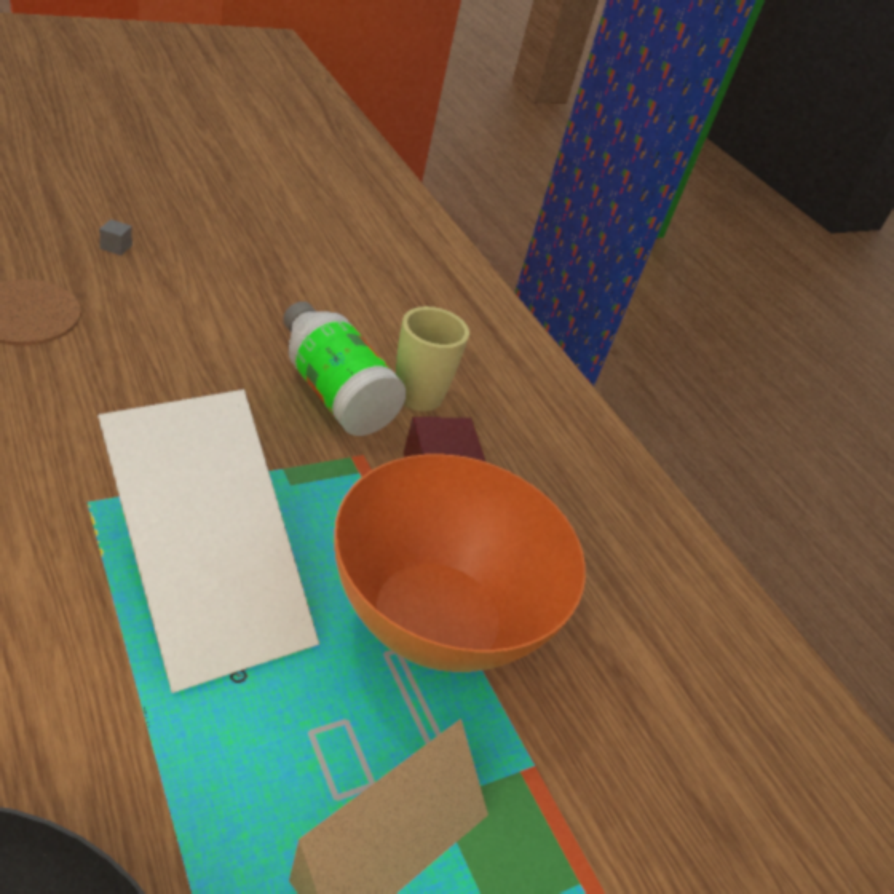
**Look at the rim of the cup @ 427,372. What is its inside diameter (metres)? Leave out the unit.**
0.05

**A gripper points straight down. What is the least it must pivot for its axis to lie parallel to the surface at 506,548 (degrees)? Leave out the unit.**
32

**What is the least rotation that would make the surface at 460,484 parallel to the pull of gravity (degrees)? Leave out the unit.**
19

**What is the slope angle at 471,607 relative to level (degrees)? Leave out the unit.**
0

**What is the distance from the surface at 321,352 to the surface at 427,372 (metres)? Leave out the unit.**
0.09

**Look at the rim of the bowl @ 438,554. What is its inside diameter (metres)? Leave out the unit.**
0.16

